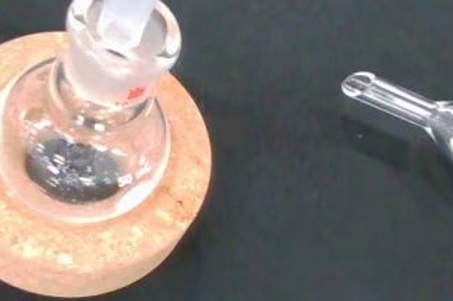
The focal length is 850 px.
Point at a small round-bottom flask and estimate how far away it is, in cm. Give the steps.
Location: (78, 124)
Edge pixels: (13, 80), (168, 131)
Size in pixels = √((168 - 13)² + (131 - 80)²) = 163 px
True size ≈ 4.5 cm
Distance from the camera = focal length × true size / size in pixels = 850 × 4.5 / 163 = 23.5 cm
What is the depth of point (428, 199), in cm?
33.5
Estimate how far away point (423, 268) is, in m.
0.321
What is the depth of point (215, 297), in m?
0.284
